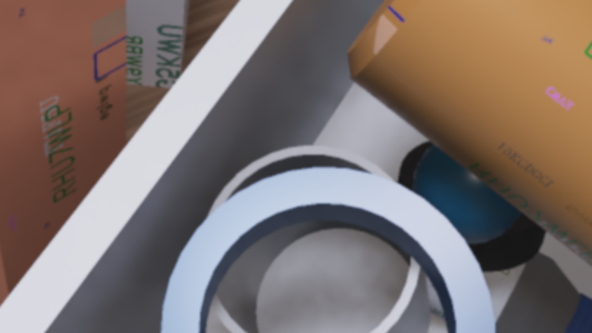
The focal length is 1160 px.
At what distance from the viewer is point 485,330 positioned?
1.138 ft

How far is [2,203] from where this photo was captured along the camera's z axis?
35.7cm

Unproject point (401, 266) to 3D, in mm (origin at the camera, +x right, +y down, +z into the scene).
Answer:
(42, 40, 474)

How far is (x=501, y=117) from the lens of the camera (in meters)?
0.35

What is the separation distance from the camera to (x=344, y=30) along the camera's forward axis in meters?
0.48

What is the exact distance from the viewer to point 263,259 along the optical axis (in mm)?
467

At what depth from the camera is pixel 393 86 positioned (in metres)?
0.36

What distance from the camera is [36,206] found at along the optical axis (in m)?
0.37

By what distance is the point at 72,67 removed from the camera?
0.33m

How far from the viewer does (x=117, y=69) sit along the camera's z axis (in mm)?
345
